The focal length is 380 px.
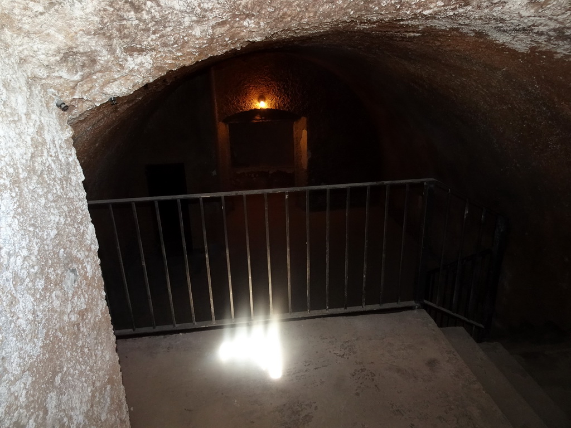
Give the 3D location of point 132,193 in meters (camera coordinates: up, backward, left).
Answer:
(0.29, -5.31, 2.14)

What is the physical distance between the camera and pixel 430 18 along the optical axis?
1.74m

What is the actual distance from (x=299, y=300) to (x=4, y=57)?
167 inches

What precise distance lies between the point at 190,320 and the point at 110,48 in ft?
12.4

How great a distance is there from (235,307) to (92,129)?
10.1 ft

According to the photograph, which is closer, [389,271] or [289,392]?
[289,392]

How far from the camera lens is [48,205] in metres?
1.27

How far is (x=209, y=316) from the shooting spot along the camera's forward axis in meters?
4.74

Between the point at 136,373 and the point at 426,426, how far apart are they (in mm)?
1803

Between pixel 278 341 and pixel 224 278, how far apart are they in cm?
288

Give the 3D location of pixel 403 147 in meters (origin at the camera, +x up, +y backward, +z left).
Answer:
(1.15, -6.58, -2.05)

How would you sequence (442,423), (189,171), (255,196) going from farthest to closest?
(255,196) > (189,171) > (442,423)

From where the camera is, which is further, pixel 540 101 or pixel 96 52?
pixel 540 101

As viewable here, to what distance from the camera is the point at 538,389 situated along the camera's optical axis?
9.74 feet

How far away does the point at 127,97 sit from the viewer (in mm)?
2148

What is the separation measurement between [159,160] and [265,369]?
380cm

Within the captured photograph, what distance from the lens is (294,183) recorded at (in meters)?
9.92

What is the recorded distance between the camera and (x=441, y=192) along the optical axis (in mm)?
5656

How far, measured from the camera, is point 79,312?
141cm

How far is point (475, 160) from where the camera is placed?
13.9 ft

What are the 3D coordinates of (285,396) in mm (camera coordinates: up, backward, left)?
(-1100, -2279, 2)

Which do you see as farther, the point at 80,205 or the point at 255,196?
the point at 255,196

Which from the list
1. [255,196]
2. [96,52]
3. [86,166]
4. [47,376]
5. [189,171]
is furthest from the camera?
[255,196]
